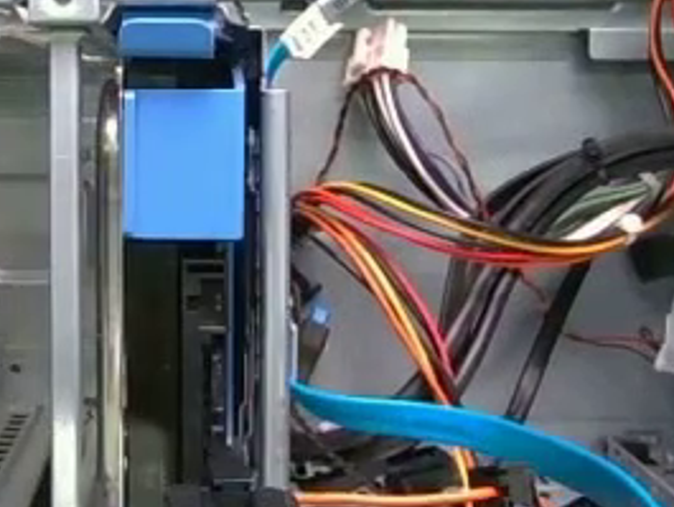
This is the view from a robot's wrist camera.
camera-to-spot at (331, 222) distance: 30cm
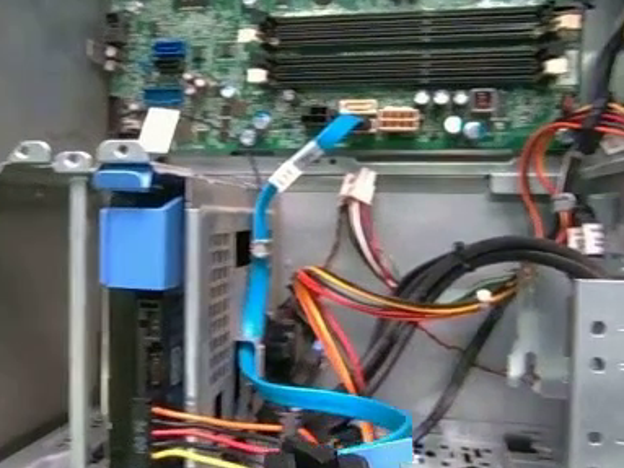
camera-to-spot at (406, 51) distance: 33cm
